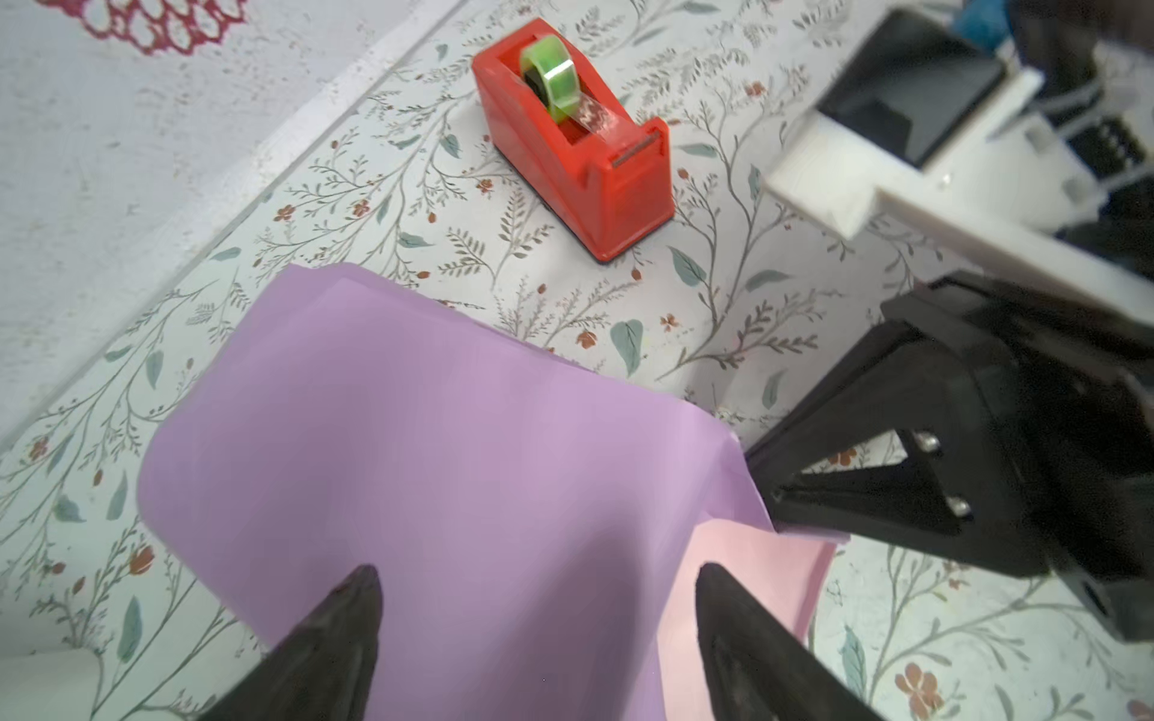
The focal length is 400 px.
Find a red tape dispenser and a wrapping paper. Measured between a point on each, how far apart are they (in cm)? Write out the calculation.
Red tape dispenser: pixel (624, 194), depth ~ 21.9 cm
Wrapping paper: pixel (437, 437), depth ~ 15.1 cm
Offset in the image plane ~ 13.8 cm
Depth offset = 21.9 - 15.1 = 6.8 cm
Total distance = sqrt(offset in the image plane**2 + depth offset**2) = sqrt(13.8**2 + 6.8**2) = 15.4 cm
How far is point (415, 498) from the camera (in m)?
0.14
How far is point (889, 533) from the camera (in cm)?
13.1
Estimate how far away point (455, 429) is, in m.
0.15
